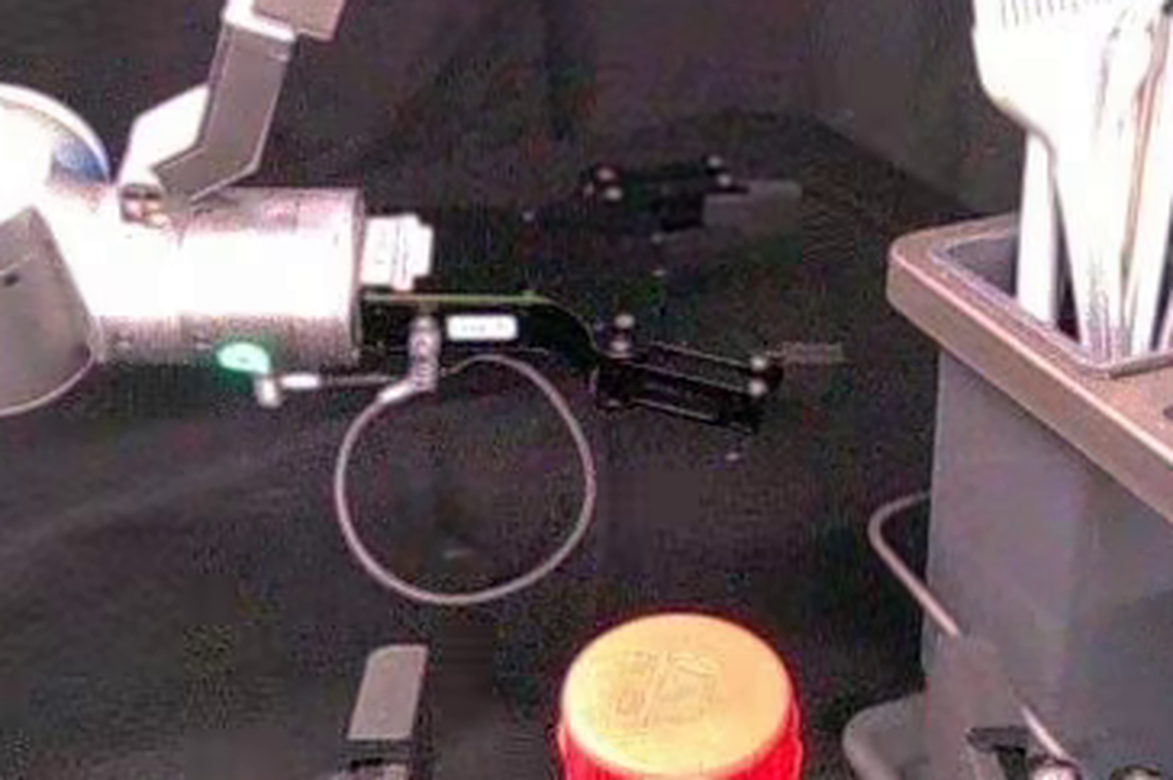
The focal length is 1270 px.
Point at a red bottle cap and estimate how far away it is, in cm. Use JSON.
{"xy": [678, 762], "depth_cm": 14.8}
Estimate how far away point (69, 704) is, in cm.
39.3
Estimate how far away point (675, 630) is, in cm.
17.0
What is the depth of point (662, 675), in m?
0.162
